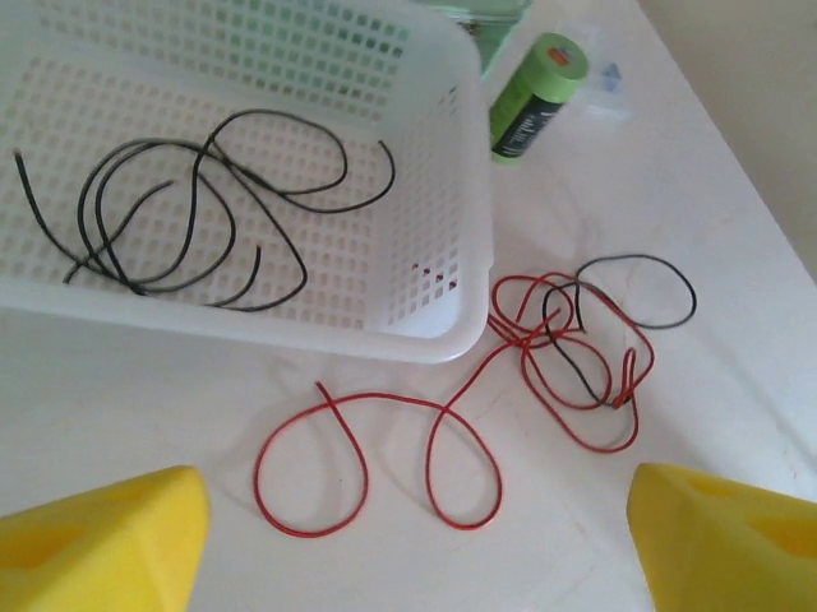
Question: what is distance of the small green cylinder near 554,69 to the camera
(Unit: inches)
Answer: The camera is 15.0in from the small green cylinder near 554,69.

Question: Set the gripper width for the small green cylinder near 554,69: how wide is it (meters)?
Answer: Best guess: 0.046m.

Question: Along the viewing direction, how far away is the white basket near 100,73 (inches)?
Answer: The white basket near 100,73 sits about 14.2in away.

